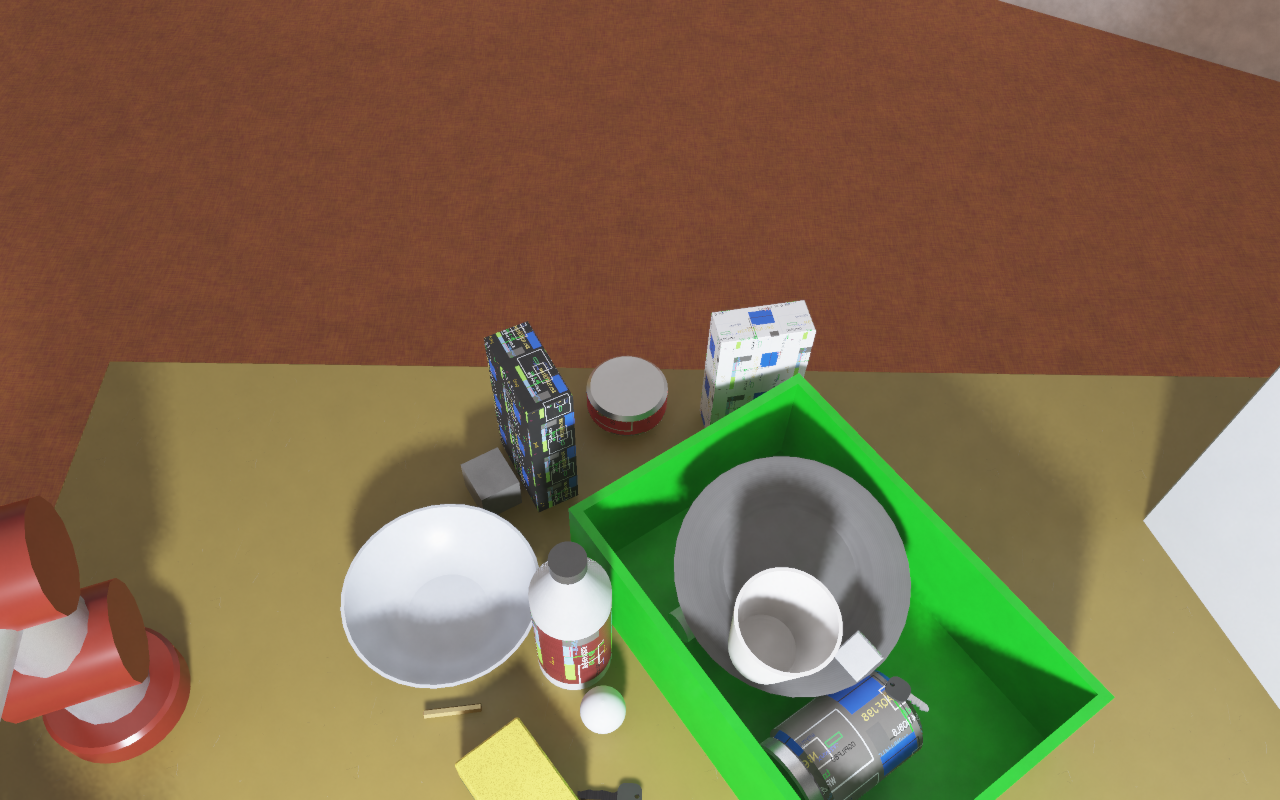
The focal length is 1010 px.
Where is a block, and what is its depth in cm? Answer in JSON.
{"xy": [491, 482], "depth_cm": 97.9}
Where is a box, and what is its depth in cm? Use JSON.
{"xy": [533, 415], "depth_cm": 87.1}
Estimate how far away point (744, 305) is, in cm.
220.6
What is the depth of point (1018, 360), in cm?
213.5
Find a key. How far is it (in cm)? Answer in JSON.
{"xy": [903, 692], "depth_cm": 82.1}
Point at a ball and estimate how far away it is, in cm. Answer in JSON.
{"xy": [602, 709], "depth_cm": 85.6}
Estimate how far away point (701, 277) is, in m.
2.250
